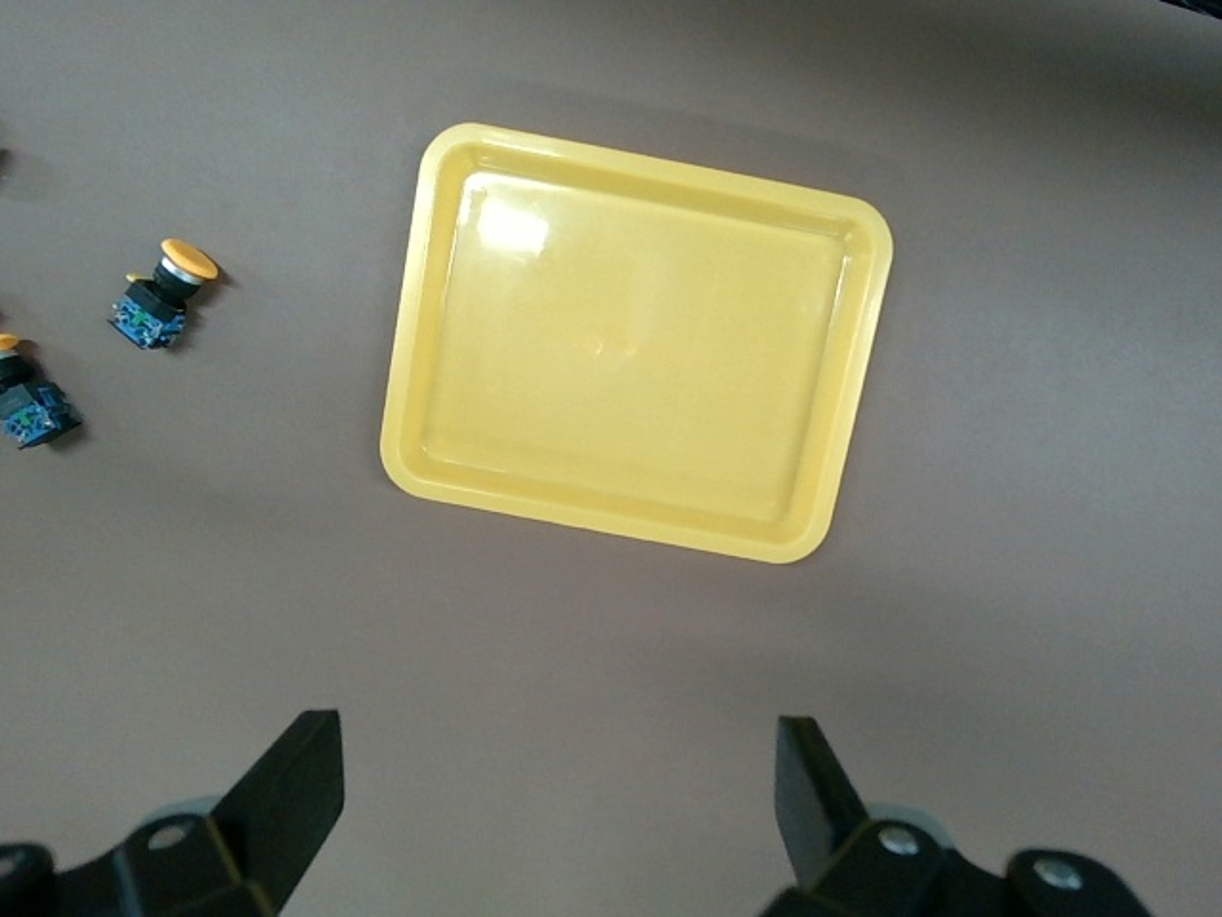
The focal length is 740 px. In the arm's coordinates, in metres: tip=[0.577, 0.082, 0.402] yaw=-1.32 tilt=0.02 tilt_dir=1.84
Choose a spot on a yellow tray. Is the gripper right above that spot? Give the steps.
Yellow tray: at (634, 335)
Going straight down, the gripper lands at: (606, 477)
Gap right in the picture ≈ 0.023 m
Gap up in the picture ≈ 0.107 m
Picture right, in the arm's axes = (cos(yaw), sin(yaw)) = (cos(-1.32), sin(-1.32)) = (0.248, -0.969)
Picture up, in the arm's axes = (-sin(yaw), cos(yaw)) = (0.969, 0.248)
Move = gap right * picture right + gap up * picture up = 0.023 * (0.248, -0.969) + 0.107 * (0.969, 0.248) = (0.109, 0.004) m
Goal = tip + move = (0.577, 0.082) + (0.109, 0.004) = (0.686, 0.086) m
Length of the move = sqrt(0.109^2 + 0.004^2) = 0.109 m
Lined up (within 0.02 m)? 0.109 >= 0.02, so no
